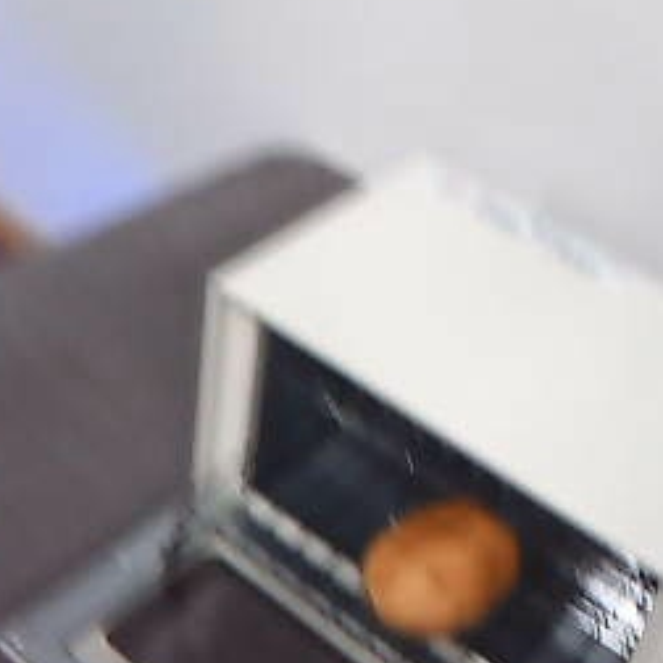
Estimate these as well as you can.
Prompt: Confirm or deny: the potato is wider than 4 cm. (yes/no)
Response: yes

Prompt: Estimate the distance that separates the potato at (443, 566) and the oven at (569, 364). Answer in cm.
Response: 13.0 cm

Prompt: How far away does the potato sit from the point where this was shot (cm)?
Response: 60.6 cm

